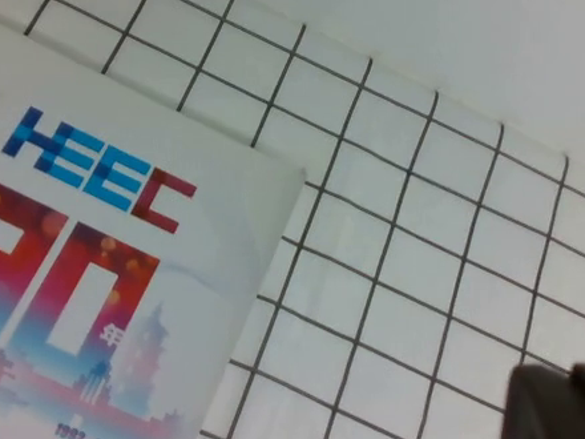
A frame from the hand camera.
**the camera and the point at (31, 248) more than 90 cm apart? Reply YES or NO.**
NO

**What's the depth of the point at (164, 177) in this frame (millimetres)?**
437 mm from the camera.

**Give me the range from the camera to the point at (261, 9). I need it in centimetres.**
Roughly 51.2 cm.

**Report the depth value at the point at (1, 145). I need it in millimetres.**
About 413 mm from the camera.

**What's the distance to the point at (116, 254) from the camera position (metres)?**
0.411 m from the camera.

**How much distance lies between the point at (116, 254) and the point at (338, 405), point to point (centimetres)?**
approx 14.2 cm

